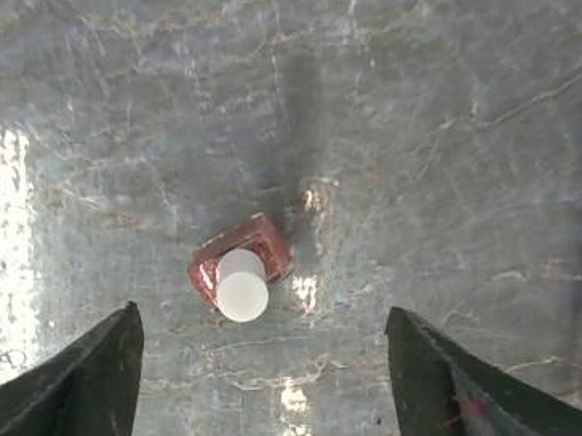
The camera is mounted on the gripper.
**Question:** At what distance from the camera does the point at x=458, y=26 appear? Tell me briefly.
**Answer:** Roughly 9.6 inches from the viewpoint.

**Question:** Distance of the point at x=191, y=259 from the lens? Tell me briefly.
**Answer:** Looks like 9.7 inches.

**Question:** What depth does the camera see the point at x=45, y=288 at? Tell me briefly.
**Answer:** Roughly 9.5 inches from the viewpoint.

